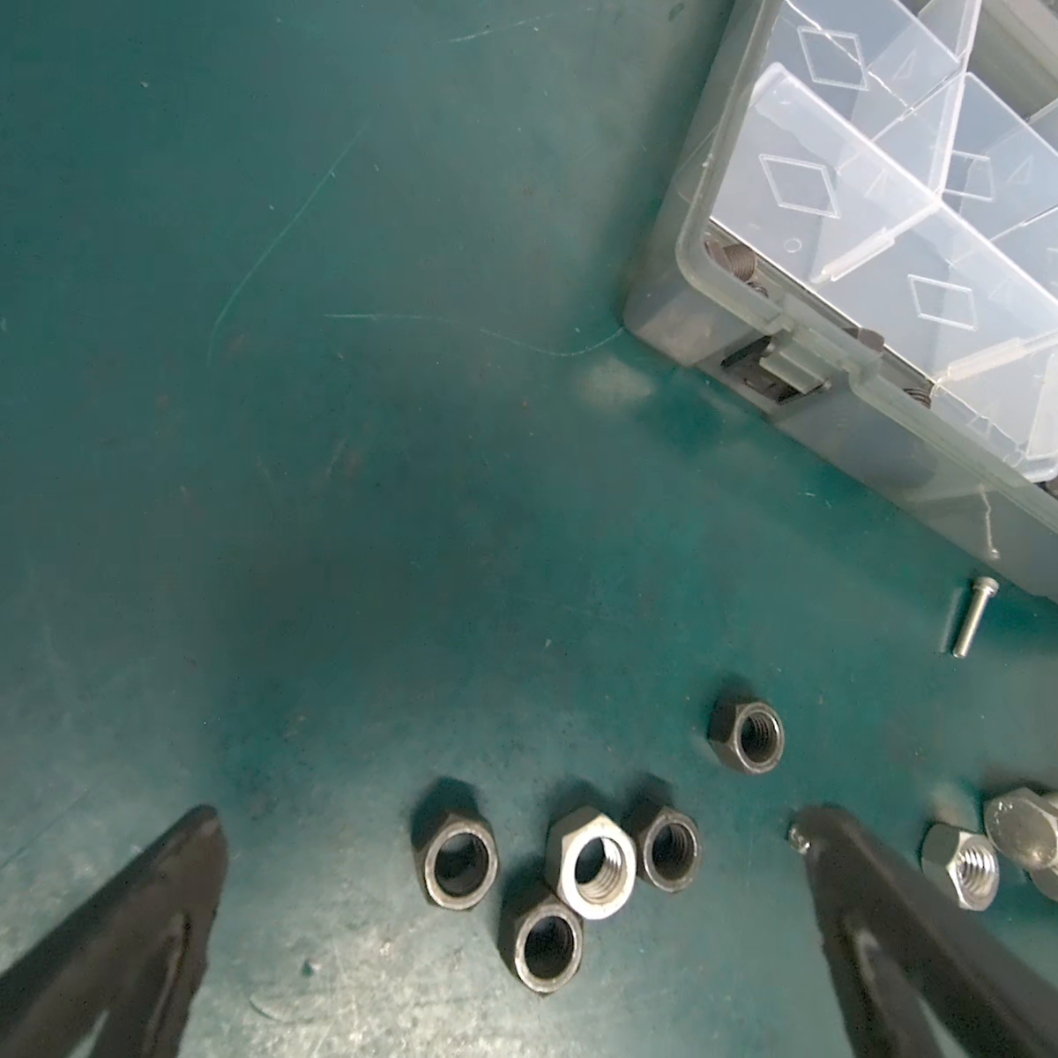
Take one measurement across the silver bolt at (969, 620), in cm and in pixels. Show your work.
Actual size ≈ 3.7 cm
Edge pixels: (953, 655), (990, 577)
Size in pixels = sqrt((990 - 953)^2 + (655 - 577)^2) = 86 px
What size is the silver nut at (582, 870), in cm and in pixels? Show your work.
Actual size ≈ 2.4 cm
Edge pixels: (558, 895), (623, 830)
Size in pixels = sqrt((623 - 558)^2 + (895 - 830)^2) = 92 px
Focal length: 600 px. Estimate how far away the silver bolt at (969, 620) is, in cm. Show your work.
Distance from the camera = focal length * actual size / size in pixels = 600 * 3.7 / 86 = 25.8 cm
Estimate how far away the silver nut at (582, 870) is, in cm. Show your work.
Distance from the camera = focal length * actual size / size in pixels = 600 * 2.4 / 92 = 15.7 cm
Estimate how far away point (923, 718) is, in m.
0.23
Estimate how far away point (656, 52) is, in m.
0.24
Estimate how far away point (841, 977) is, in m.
0.09
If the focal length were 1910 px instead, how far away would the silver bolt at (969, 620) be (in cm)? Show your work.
Distance from the camera = focal length * actual size / size in pixels = 1910 * 3.7 / 86 = 82.2 cm
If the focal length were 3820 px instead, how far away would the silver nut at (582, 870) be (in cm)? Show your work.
Distance from the camera = focal length * actual size / size in pixels = 3820 * 2.4 / 92 = 99.7 cm
